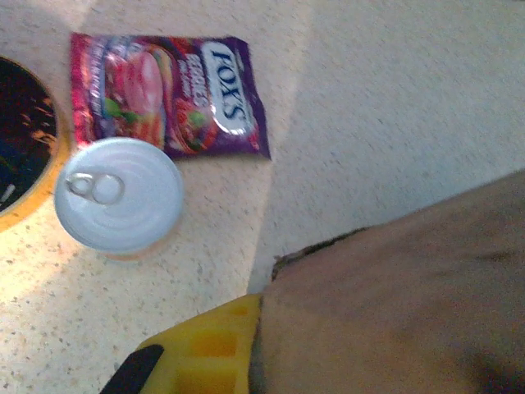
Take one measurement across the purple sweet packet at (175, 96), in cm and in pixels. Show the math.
Physical size ≈ 16.1 cm
Edges: (72, 94), (258, 99)
Size in pixels = √((258 - 72)² + (99 - 94)²) = 186 px
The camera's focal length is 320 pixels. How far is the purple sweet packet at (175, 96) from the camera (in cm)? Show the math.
Depth = focal length · physical size / size in pixels = 320 · 16.1 / 186 = 27.7 cm
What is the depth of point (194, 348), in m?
0.07
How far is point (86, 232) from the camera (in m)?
0.19
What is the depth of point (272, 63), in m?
0.34
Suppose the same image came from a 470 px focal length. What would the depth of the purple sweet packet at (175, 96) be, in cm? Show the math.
Depth = focal length · physical size / size in pixels = 470 · 16.1 / 186 = 40.7 cm
